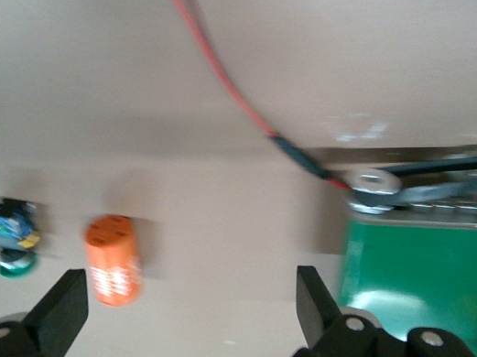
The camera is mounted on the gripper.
Compared with the fingertips, the green-capped button at (10, 238) sits off to the side by 190 mm left.
To be level with the green-capped button at (10, 238), the gripper must still advance 175 mm.
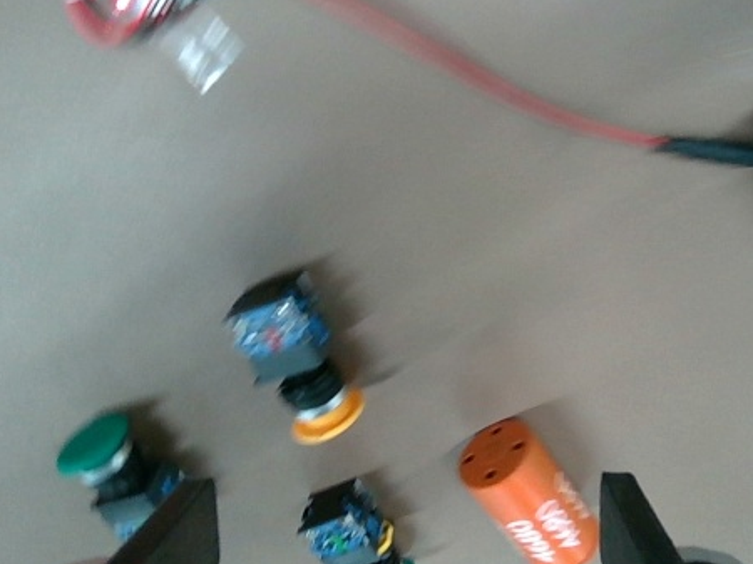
Compared with the fingertips, the yellow button at (295, 358) sits off to the side by 64 mm left.
To be level with the yellow button at (295, 358), the gripper must still advance 140 mm.
